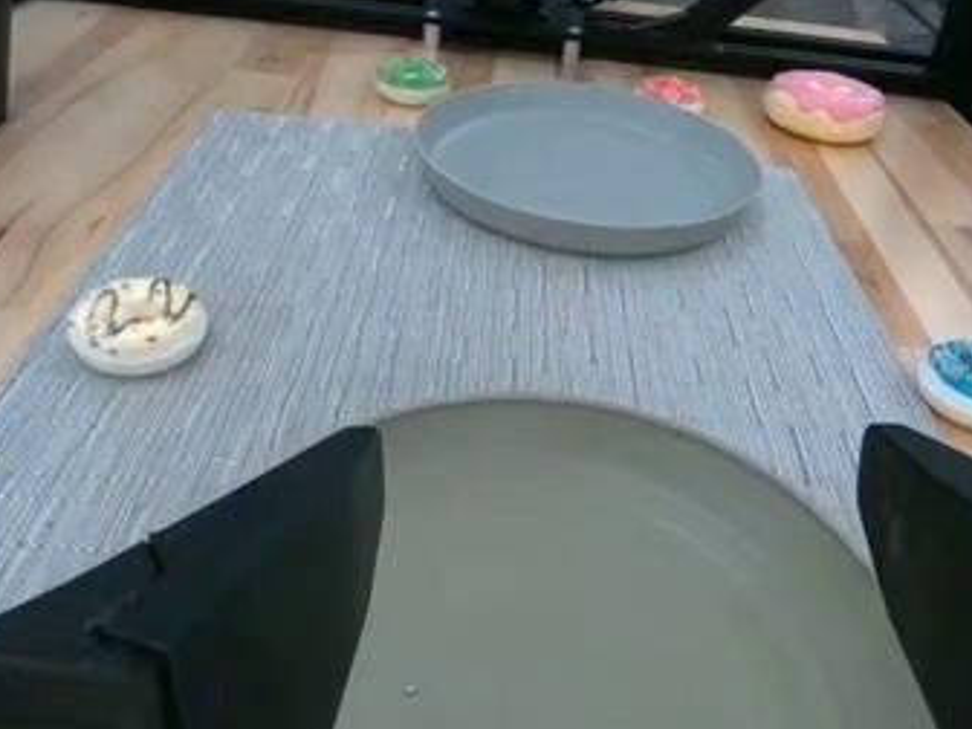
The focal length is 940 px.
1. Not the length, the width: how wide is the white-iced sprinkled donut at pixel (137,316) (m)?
0.049 m.
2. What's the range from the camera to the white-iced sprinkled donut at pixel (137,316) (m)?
0.355 m.
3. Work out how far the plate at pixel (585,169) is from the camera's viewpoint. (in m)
0.553 m.
